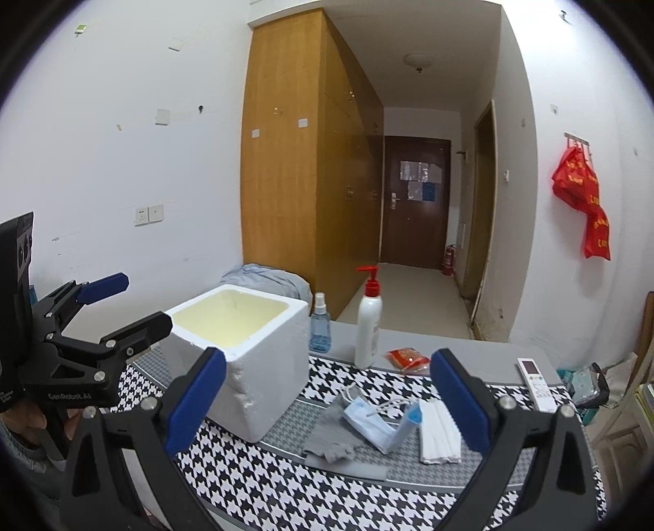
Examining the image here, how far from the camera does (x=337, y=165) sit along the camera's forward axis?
173.7 centimetres

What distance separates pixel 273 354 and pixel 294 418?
131mm

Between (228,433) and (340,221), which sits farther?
(340,221)

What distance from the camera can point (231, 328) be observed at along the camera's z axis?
445mm

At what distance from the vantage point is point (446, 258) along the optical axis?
3472 millimetres

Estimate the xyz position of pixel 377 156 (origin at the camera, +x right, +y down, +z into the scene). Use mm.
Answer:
(686, -1665, 3108)

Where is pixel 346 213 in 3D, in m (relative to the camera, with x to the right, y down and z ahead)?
(0.163, -0.550, 2.101)

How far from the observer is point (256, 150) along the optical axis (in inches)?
59.43

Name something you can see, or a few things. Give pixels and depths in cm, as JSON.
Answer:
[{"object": "houndstooth mat", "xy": [266, 486], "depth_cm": 22.5}]

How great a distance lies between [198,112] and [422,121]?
10.939 feet

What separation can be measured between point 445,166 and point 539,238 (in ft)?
9.147

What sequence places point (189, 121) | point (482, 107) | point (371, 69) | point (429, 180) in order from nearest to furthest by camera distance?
point (189, 121), point (482, 107), point (371, 69), point (429, 180)

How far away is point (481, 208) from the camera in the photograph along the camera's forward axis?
7.485 feet

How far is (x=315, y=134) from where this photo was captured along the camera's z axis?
1.344 m

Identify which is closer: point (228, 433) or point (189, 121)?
point (228, 433)

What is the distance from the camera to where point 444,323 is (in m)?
2.143

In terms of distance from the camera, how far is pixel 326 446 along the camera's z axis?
0.289 metres

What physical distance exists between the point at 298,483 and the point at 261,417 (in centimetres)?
10.4
